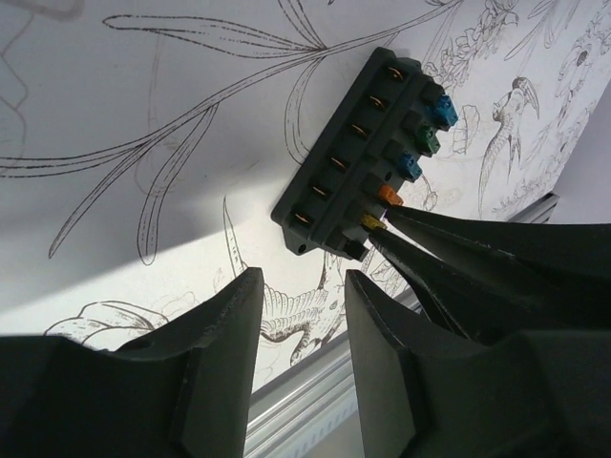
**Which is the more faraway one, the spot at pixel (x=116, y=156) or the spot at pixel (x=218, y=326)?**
Of the spot at pixel (x=116, y=156) and the spot at pixel (x=218, y=326), the one sitting further away is the spot at pixel (x=116, y=156).

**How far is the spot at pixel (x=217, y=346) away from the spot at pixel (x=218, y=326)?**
Between the spot at pixel (x=217, y=346) and the spot at pixel (x=218, y=326), the distance is 7 millimetres.

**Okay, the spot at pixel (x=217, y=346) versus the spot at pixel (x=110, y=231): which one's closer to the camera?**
Of the spot at pixel (x=217, y=346) and the spot at pixel (x=110, y=231), the lower depth value goes to the spot at pixel (x=217, y=346).

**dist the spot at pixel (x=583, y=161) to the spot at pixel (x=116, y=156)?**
In the real scene, the spot at pixel (x=583, y=161) and the spot at pixel (x=116, y=156) are separated by 670 millimetres, point to point.

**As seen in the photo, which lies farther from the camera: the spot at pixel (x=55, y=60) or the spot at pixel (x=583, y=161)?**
Given the spot at pixel (x=55, y=60) and the spot at pixel (x=583, y=161), the farther one from the lens is the spot at pixel (x=583, y=161).

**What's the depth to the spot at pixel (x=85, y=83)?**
The depth of the spot at pixel (x=85, y=83) is 102 millimetres.

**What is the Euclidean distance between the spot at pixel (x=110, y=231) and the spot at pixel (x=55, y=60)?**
The distance separating the spot at pixel (x=110, y=231) and the spot at pixel (x=55, y=60) is roughly 55 millimetres.

